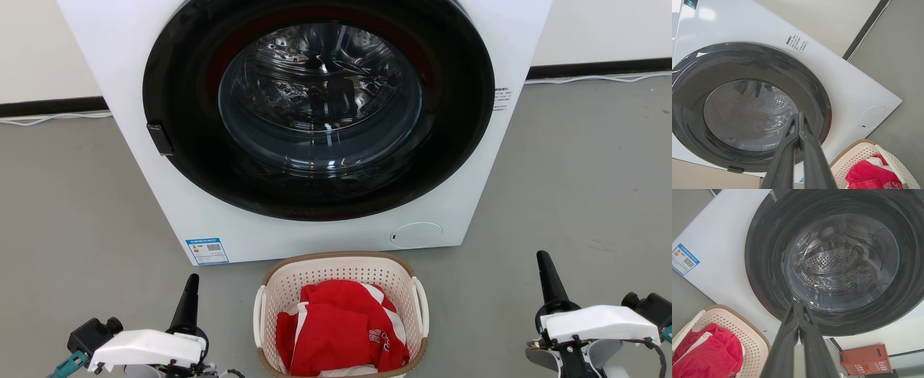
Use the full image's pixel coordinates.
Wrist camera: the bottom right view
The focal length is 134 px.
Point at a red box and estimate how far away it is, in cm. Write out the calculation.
Pixel: (864, 359)
Edge pixels: (840, 363), (888, 358)
Size in pixels = √((888 - 840)² + (363 - 358)²) = 48 px
Real size ≈ 41.8 cm
Distance from the camera = focal length × real size / size in pixels = 134 × 41.8 / 48 = 116.7 cm
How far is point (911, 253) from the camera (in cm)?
30.2
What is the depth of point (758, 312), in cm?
49.5
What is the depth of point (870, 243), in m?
0.33
